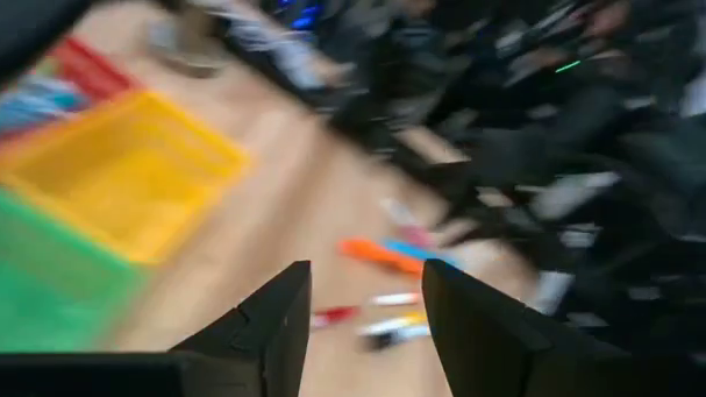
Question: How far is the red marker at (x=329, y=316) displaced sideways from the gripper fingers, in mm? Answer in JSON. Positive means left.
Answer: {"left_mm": 17}

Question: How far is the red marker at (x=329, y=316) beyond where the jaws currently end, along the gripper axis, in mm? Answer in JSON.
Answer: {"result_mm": 207}

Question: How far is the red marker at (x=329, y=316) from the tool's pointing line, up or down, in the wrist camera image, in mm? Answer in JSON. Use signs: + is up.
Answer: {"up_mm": -159}

